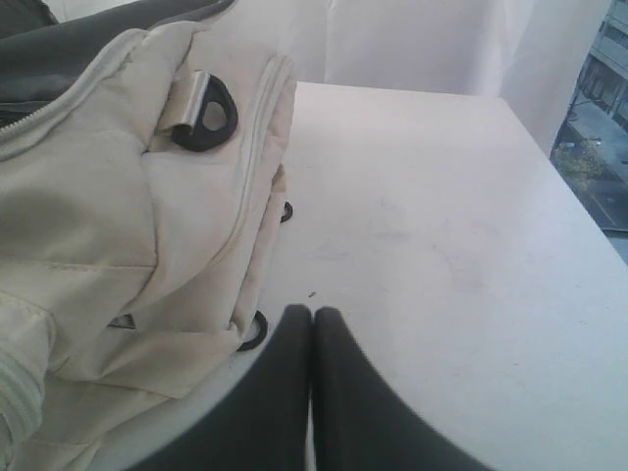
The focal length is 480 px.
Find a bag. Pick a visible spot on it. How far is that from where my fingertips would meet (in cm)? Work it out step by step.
Where the fingertips would meet: at (310, 342), depth ~ 12.0 cm
Bag: at (138, 235), depth ~ 18.6 cm
Forward = object depth - fingertip depth = 18.6 - 12.0 = 6.6 cm
Right of the fingertips ~ -6.6 cm
Down from the fingertips ~ -2.3 cm
Straight-line distance = sqrt(forward**2 + right**2 + down**2) = sqrt(6.6**2 + (-6.6)**2 + (-2.3)**2) = 9.6 cm
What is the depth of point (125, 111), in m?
0.230
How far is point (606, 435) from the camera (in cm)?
28.5
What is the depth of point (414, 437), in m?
0.067
